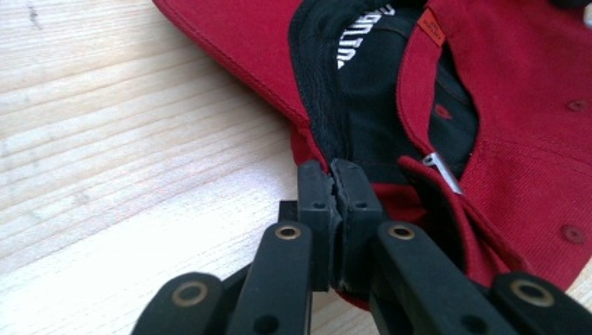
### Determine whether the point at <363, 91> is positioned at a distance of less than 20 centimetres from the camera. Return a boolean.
true

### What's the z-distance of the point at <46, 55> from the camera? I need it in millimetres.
roughly 139 millimetres

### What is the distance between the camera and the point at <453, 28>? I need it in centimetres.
roughly 16.2 centimetres

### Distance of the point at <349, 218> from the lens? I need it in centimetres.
roughly 7.8 centimetres

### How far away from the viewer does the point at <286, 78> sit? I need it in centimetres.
roughly 12.4 centimetres

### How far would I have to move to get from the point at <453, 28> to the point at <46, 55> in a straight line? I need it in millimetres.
roughly 203 millimetres

